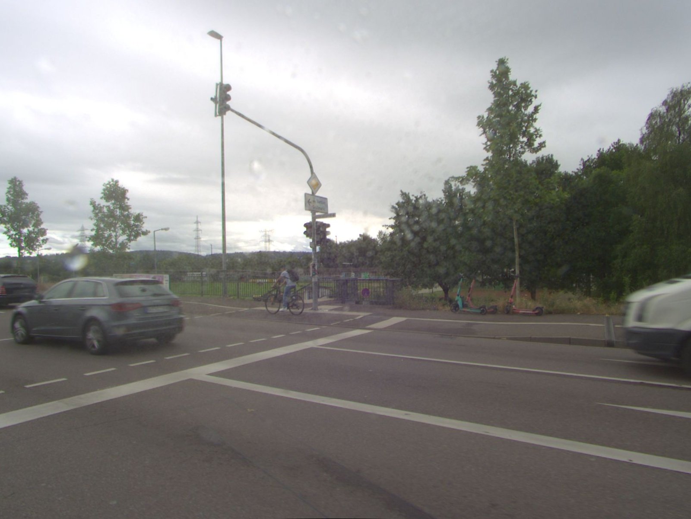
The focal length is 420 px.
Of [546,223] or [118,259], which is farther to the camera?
[546,223]

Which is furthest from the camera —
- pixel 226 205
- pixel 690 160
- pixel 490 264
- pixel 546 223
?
pixel 490 264

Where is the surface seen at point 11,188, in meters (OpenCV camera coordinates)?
(-25.18, -5.11, 31.22)

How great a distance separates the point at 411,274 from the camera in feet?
143

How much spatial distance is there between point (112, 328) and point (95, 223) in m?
22.7

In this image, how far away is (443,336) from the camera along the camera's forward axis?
10443 millimetres

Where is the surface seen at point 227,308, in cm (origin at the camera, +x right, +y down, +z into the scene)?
(-471, 187, 1672)

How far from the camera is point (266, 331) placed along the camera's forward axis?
10920mm

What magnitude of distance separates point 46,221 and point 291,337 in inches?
1273

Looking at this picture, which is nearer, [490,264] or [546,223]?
[546,223]

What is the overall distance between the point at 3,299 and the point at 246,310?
1020 cm

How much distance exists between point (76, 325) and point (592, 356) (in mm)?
9707

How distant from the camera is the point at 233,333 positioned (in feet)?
34.9

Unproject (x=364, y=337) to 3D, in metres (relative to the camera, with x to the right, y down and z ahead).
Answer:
(0.45, 1.78, 10.14)

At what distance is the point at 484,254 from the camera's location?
39665mm

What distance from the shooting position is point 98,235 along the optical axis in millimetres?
24921

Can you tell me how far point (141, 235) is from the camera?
27.8 m

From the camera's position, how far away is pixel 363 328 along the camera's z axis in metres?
11.6

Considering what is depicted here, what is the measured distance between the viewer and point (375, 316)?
13662 millimetres

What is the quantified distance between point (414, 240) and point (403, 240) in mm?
1750

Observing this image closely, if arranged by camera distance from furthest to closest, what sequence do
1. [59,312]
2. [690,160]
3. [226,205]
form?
[690,160] > [226,205] > [59,312]

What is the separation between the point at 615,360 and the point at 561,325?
338 cm

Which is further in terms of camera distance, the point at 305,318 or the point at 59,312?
the point at 305,318
